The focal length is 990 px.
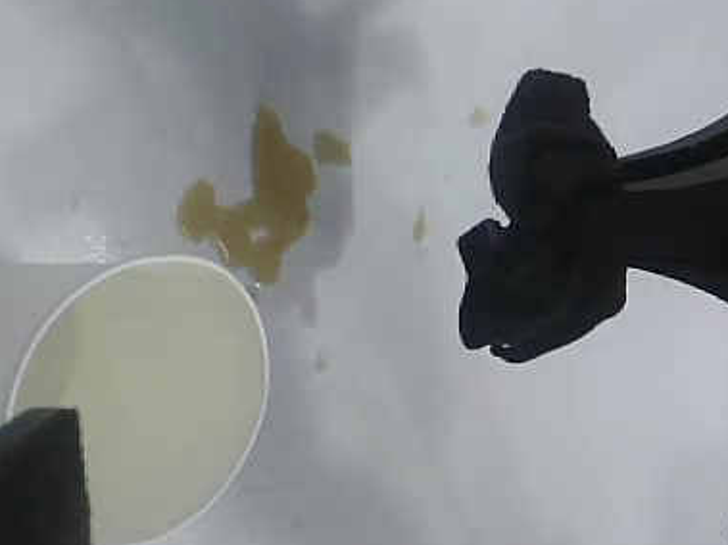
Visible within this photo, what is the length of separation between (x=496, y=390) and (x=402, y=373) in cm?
8.0

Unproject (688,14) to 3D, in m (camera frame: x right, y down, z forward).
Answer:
(0.216, -0.172, 0.620)

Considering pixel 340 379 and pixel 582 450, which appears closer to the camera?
pixel 340 379

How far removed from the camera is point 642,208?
26.3 cm

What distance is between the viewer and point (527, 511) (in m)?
0.529

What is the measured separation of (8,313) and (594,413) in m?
0.424

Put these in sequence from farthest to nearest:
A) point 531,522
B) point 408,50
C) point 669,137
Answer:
point 669,137 → point 531,522 → point 408,50

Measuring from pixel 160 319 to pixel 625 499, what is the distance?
44.2 centimetres

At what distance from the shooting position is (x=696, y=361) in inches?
27.14

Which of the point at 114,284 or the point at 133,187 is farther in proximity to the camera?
the point at 133,187

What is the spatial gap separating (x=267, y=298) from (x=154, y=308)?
0.096 m

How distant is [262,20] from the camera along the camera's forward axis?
347mm

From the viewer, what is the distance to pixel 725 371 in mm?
737

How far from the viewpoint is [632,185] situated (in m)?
0.267

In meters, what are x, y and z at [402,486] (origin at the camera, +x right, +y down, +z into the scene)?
(0.018, 0.098, 0.439)

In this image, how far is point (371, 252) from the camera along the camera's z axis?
40.6cm

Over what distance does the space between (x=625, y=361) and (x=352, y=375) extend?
0.262 m

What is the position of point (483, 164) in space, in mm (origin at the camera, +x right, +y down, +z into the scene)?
(58, -53, 462)

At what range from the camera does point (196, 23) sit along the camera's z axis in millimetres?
326

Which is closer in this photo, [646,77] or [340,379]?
[340,379]

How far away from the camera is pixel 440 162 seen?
43.7cm

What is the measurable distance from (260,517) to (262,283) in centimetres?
9.0

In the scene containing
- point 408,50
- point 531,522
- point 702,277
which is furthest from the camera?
point 531,522
